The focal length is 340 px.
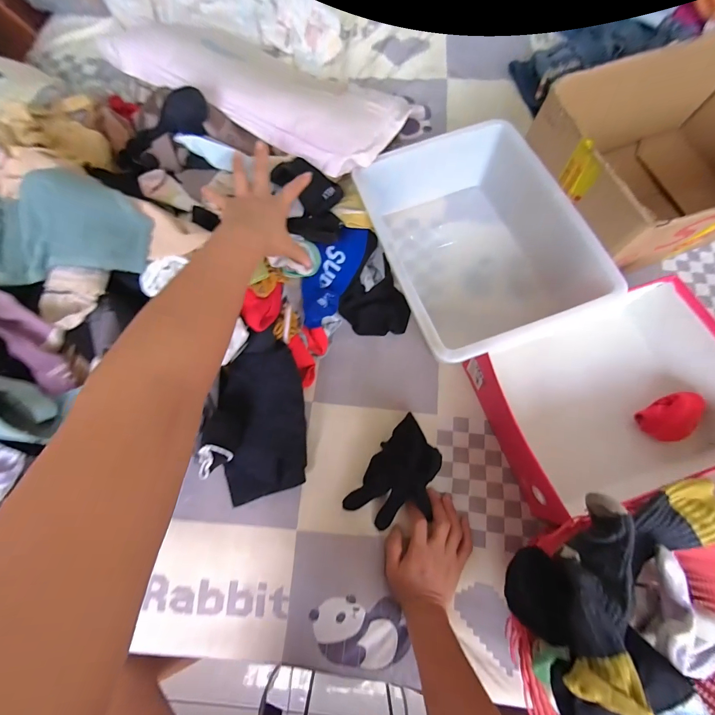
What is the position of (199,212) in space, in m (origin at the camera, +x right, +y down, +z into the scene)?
(-0.223, -0.204, 0.476)

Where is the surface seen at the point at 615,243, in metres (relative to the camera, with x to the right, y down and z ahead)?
(0.347, -0.153, 0.456)

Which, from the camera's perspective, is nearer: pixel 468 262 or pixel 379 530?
pixel 379 530

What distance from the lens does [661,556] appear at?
340 mm

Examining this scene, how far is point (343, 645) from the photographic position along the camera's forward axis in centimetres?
43.8

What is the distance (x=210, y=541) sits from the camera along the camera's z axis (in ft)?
1.504

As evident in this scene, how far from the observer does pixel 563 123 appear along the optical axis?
18.35 inches

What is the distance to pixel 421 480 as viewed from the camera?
0.454 meters

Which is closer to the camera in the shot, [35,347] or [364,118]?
[35,347]

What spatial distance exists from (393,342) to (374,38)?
28.32 inches

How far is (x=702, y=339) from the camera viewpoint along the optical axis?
0.460 meters

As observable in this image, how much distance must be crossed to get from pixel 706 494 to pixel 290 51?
1.035 metres

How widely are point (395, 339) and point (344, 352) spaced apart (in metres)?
0.086

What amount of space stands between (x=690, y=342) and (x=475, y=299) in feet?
0.960

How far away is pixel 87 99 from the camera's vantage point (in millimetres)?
573

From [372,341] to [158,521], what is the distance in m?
0.384

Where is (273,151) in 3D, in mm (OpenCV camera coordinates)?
(-139, -339, 558)

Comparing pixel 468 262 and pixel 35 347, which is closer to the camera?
pixel 35 347

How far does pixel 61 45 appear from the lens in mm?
723

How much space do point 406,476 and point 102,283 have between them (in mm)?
463

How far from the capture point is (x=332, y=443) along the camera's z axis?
49.8 cm
